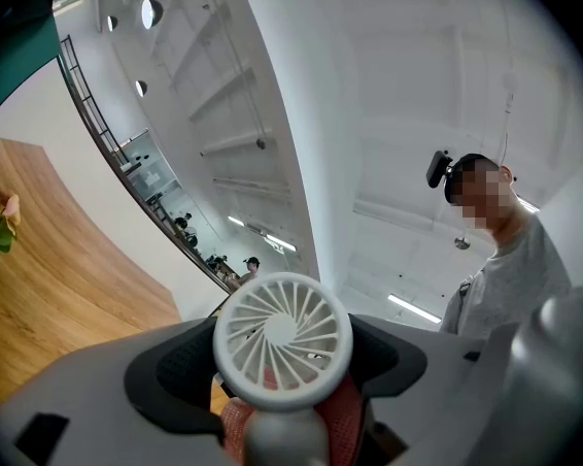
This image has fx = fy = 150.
- the spot at pixel x=299, y=107 distance to camera: 1.15 m
- measured depth of the spot at pixel x=343, y=199: 2.38 m
- the spot at pixel x=180, y=176 ↔ the spot at pixel x=380, y=296 distance: 7.63 m
- the spot at pixel x=272, y=317 distance to camera: 0.09 m
- farther from viewpoint the spot at pixel x=301, y=146 vs the spot at pixel x=355, y=121: The spot at pixel x=355, y=121
